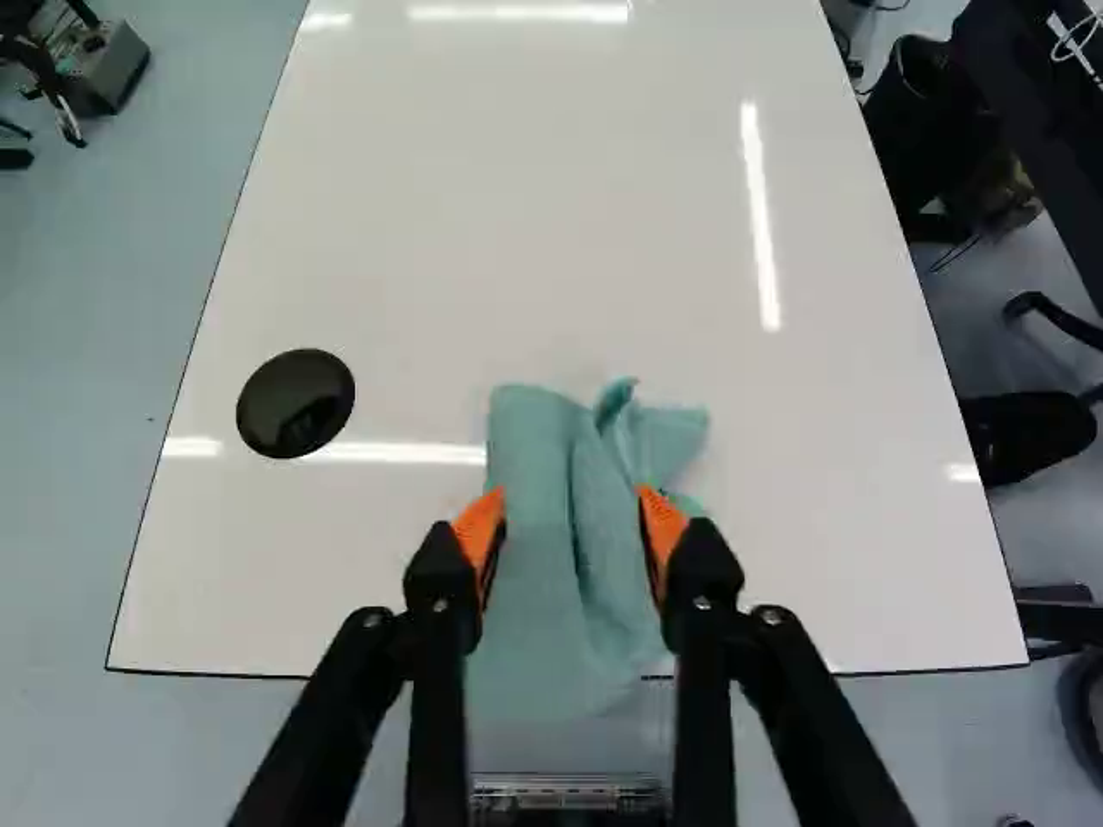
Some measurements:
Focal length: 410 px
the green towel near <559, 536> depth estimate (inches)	9.2
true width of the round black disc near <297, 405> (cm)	9.0
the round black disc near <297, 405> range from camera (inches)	12.0
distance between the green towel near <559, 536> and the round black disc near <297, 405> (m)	0.225
